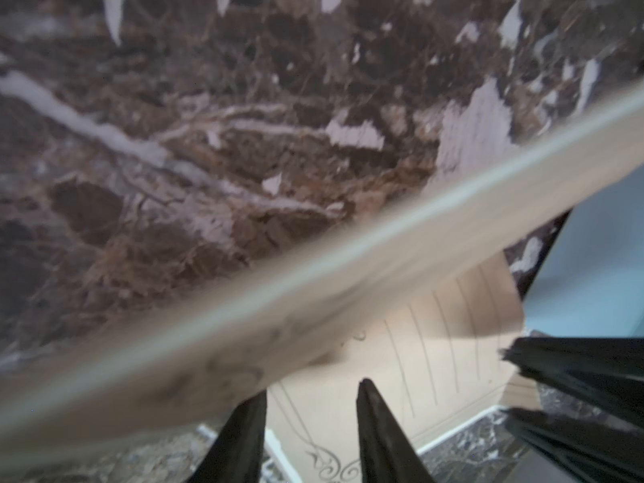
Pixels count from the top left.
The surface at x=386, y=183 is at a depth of 9.7 cm.
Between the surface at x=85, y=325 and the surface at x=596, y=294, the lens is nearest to the surface at x=85, y=325.
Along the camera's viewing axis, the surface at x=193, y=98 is 7.2 cm out.
